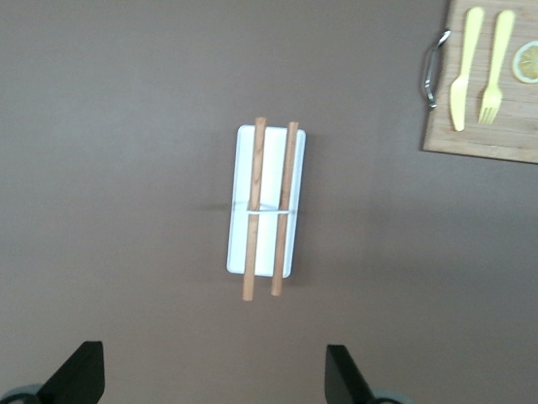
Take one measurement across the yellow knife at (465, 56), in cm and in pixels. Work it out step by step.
Actual size ≈ 17.1 cm
Edges: (453, 127), (475, 7)
Size in pixels = √((475 - 453)² + (127 - 7)²) = 122 px
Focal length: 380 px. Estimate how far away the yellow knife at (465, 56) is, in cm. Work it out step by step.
Distance from the camera = focal length · actual size / size in pixels = 380 · 17.1 / 122 = 53.3 cm
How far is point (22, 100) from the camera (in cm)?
61.1
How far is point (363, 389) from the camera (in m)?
0.116
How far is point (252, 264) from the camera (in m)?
0.508
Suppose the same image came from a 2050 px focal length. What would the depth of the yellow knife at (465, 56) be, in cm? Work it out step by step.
Distance from the camera = focal length · actual size / size in pixels = 2050 · 17.1 / 122 = 287.3 cm
